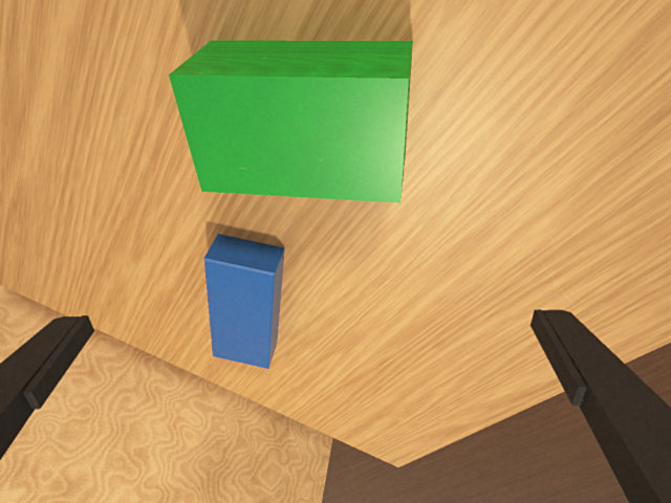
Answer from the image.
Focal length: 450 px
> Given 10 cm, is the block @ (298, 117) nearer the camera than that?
no
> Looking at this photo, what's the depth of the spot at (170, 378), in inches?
about 24.7 in
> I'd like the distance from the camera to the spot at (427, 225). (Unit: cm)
about 27.7 cm
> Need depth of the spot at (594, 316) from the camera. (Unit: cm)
about 30.4 cm
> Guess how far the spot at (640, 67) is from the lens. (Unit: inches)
about 7.9 in
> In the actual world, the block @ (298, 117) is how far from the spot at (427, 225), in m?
about 0.120 m
